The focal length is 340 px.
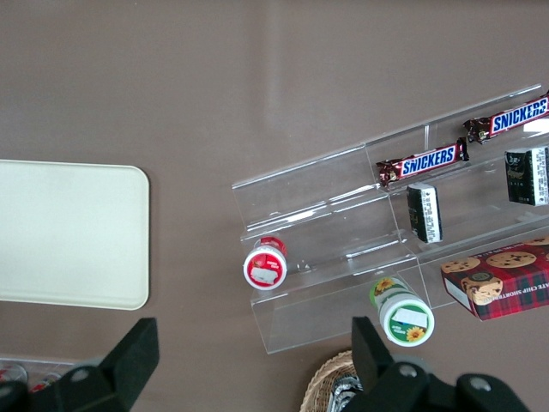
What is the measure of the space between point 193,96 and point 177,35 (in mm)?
100

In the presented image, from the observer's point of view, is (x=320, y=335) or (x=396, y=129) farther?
(x=396, y=129)

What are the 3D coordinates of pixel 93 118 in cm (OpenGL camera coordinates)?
(-32.2, 14.8, -59.1)

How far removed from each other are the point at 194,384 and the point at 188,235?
281mm

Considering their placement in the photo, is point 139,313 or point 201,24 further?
point 139,313

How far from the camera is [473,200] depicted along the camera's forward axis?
56.7cm

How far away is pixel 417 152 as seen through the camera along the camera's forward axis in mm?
534

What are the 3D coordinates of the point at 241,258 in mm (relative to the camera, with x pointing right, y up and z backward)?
(-68, -98, -603)

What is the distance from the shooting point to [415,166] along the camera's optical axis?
0.484 meters

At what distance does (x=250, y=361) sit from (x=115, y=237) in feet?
1.089

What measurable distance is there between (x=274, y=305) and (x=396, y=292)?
0.256m

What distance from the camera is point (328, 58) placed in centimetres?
55.2

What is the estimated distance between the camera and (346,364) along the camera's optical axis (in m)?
0.580

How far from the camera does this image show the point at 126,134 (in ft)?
1.930

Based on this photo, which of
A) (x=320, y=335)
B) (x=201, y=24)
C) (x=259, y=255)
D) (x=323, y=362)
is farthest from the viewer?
(x=323, y=362)

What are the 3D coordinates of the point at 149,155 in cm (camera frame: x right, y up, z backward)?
(-22.5, 8.2, -58.9)

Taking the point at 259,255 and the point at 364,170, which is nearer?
the point at 259,255

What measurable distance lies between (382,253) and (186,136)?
38.9cm

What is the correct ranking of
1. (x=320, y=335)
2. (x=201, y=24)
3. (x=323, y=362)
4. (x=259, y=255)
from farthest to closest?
(x=323, y=362)
(x=201, y=24)
(x=320, y=335)
(x=259, y=255)

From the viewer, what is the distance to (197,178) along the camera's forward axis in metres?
0.588

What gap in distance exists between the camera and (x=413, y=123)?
55.8 cm

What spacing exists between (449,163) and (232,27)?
397 mm

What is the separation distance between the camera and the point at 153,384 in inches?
25.27
